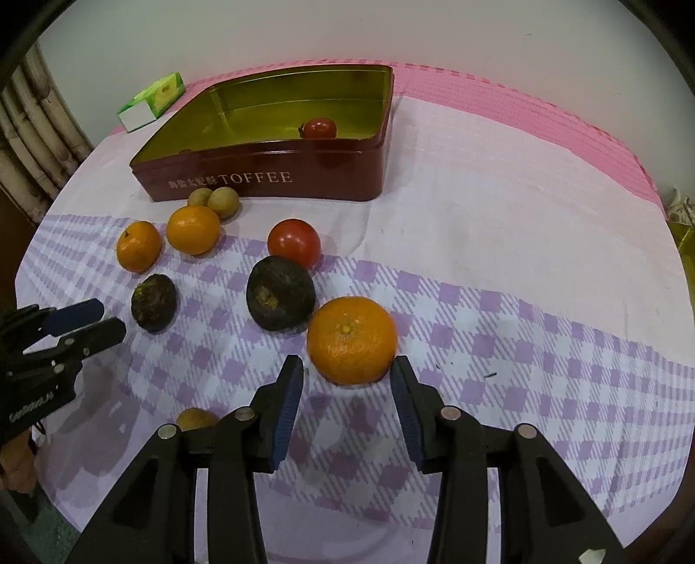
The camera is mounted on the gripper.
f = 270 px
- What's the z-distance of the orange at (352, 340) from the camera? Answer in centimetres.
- about 11.4 centimetres
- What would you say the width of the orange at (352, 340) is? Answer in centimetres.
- about 4.2 centimetres
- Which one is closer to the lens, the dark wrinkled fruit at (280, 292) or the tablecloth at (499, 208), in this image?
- the dark wrinkled fruit
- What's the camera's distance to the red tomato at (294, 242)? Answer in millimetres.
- about 142 millimetres
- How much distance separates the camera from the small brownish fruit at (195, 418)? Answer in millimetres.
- about 112 millimetres
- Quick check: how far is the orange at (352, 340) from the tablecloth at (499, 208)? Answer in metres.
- about 0.155 metres
